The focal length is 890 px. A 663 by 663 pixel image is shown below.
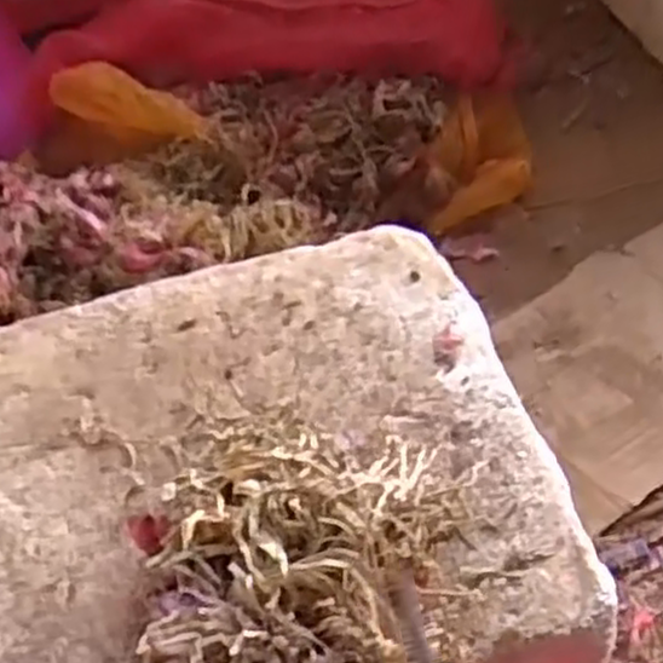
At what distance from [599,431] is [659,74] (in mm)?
748

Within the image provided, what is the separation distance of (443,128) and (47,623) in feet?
2.971

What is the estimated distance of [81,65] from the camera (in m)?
1.277

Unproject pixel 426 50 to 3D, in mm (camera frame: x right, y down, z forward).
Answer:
(139, -380, 1321)

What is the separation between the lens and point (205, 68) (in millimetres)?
1345

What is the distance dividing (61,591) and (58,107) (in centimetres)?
87.8

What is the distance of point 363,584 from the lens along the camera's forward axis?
1.494ft

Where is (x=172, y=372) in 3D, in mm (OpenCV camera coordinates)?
(-116, 34, 688)

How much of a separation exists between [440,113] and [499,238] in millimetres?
188

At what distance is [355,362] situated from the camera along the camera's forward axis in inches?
26.64

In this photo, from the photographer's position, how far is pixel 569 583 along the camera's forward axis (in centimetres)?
54.9

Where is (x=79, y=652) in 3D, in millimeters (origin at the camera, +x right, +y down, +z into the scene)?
(-157, 201, 550)

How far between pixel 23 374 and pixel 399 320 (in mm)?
285

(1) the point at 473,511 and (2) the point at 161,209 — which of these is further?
(2) the point at 161,209

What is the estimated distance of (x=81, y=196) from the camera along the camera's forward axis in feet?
3.224

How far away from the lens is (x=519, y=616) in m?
0.535

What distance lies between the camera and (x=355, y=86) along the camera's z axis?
1.295 m

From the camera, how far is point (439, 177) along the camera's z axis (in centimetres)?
125.9

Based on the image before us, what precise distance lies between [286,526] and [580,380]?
0.637m
